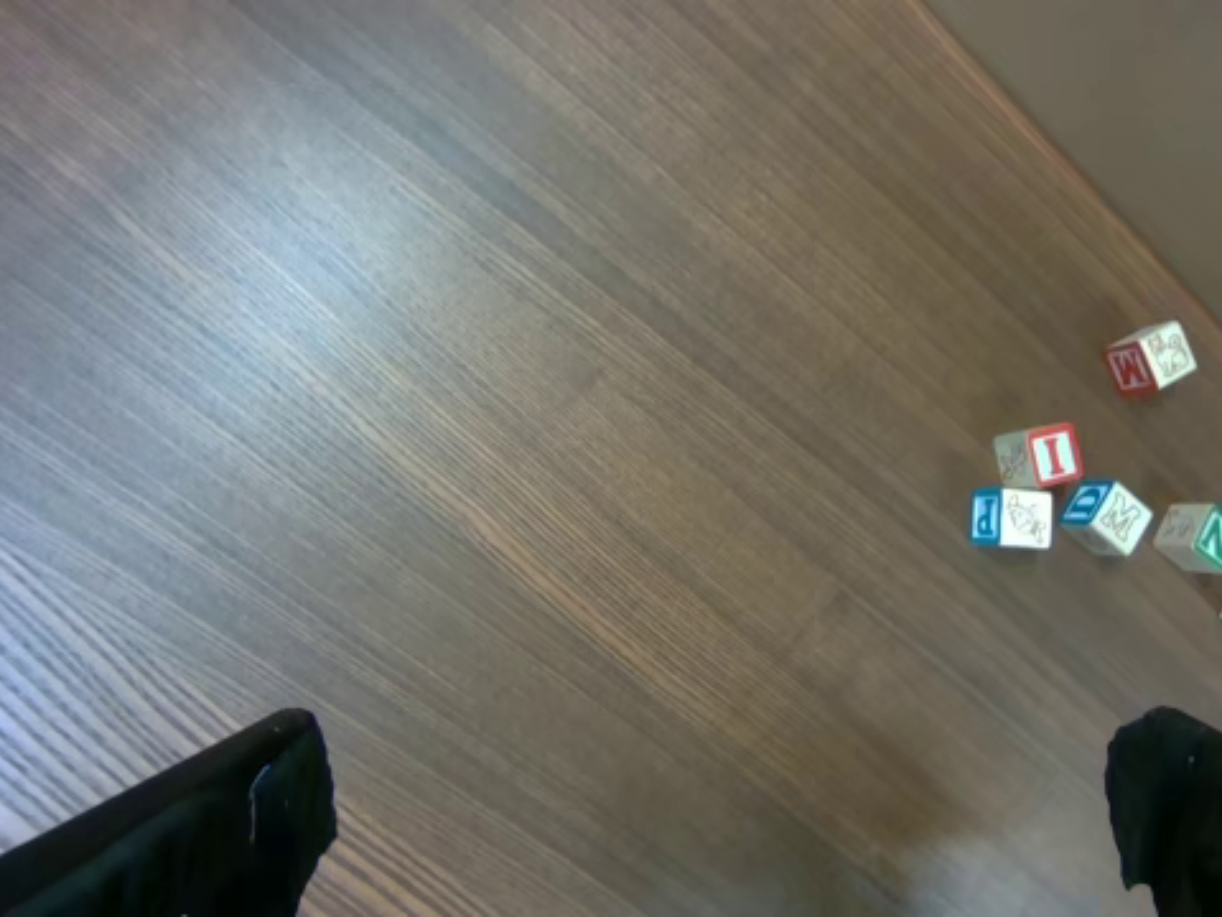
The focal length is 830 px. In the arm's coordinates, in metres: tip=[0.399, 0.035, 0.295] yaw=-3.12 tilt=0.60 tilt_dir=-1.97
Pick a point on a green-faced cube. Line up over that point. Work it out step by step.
Green-faced cube: pixel (1200, 538)
Where the gripper would land: (557, 583)
Gap right in the image ≈ 0.349 m
Gap up in the image ≈ 0.022 m
Image right, in the arm's axes = (cos(yaw), sin(yaw)) = (cos(-3.12), sin(-3.12)) = (-1.000, -0.022)
Image up, in the arm's axes = (-sin(yaw), cos(yaw)) = (0.022, -1.000)
Move = gap right * image right + gap up * image up = 0.349 * (-1.000, -0.022) + 0.022 * (0.022, -1.000) = (-0.349, -0.030) m
Goal = tip + move = (0.399, 0.035) + (-0.349, -0.030) = (0.050, 0.005) m
Length of the move = sqrt((-0.349)^2 + (-0.030)^2) = 0.350 m
Lined up before moving (within 0.02 m)? 0.350 >= 0.02, so no
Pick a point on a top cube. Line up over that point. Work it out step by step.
Top cube: pixel (1149, 357)
Where the gripper would land: (557, 583)
Gap right in the image ≈ 0.317 m
Gap up in the image ≈ 0.123 m
Image right, in the arm's axes = (cos(yaw), sin(yaw)) = (cos(-3.12), sin(-3.12)) = (-1.000, -0.022)
Image up, in the arm's axes = (-sin(yaw), cos(yaw)) = (0.022, -1.000)
Move = gap right * image right + gap up * image up = 0.317 * (-1.000, -0.022) + 0.123 * (0.022, -1.000) = (-0.314, -0.130) m
Goal = tip + move = (0.399, 0.035) + (-0.314, -0.130) = (0.085, -0.095) m
Length of the move = sqrt((-0.314)^2 + (-0.130)^2) = 0.340 m
Lined up before moving (within 0.02 m)? 0.340 >= 0.02, so no
